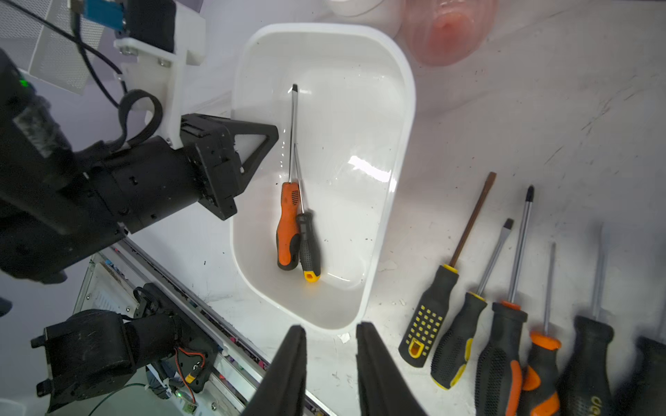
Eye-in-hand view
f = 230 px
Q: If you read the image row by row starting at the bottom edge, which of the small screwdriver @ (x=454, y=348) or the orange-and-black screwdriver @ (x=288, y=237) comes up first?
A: The small screwdriver
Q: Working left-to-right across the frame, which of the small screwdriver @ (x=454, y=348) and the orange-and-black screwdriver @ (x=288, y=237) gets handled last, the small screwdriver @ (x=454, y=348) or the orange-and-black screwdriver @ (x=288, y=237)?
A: The small screwdriver
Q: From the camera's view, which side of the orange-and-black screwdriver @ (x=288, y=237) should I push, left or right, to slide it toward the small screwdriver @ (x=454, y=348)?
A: Left
